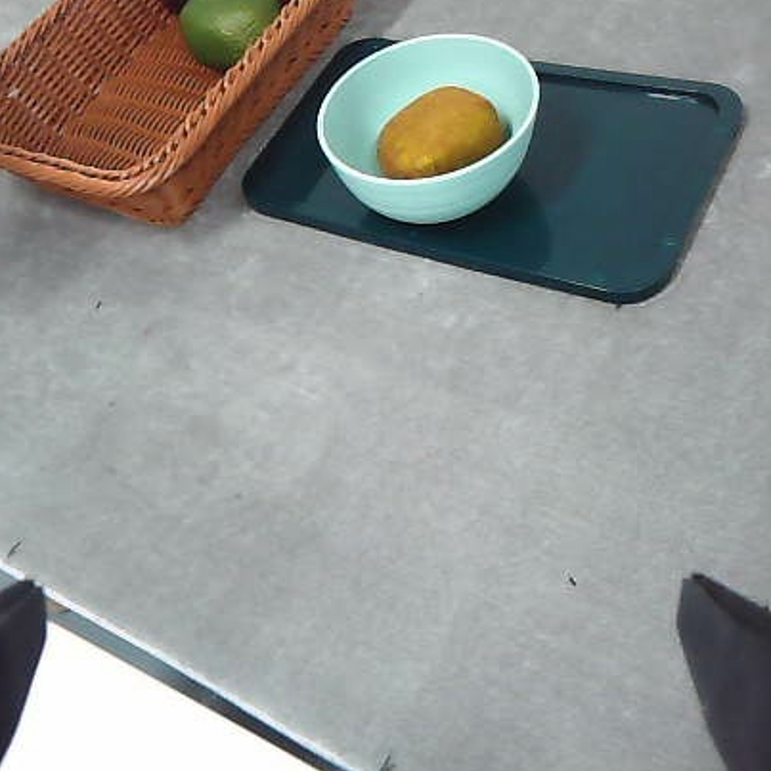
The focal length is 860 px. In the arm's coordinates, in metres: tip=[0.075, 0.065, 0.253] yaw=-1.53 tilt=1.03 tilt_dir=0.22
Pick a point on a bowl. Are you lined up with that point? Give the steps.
Bowl: pixel (433, 198)
Going straight down, the gripper lands: below the picture
Error right in the picture ≈ -0.016 m
Error up in the picture ≈ 0.301 m
Picture right, in the arm's axes = (cos(yaw), sin(yaw)) = (cos(-1.53), sin(-1.53)) = (0.041, -0.999)
Picture up, in the arm's axes = (-sin(yaw), cos(yaw)) = (0.999, 0.041)
Move = error right × picture right + error up × picture up = -0.016 × (0.041, -0.999) + 0.301 × (0.999, 0.041) = (0.300, 0.028) m
New position = tip + move = (0.075, 0.065) + (0.300, 0.028) = (0.375, 0.093) m
Length of the move = √(0.300² + 0.028²) = 0.301 m
Lined up (within 0.02 m)? 0.301 ≥ 0.02, so no
